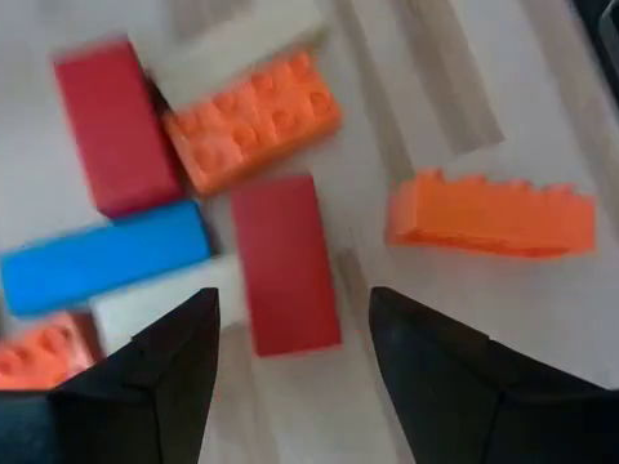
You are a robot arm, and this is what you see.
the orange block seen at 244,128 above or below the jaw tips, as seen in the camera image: above
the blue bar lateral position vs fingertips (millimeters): left by 77
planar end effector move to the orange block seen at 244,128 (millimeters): left by 15 / up by 40
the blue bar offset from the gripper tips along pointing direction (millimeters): 44
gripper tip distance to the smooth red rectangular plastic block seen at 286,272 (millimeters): 33
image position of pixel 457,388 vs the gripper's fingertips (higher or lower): lower
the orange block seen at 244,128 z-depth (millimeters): 158
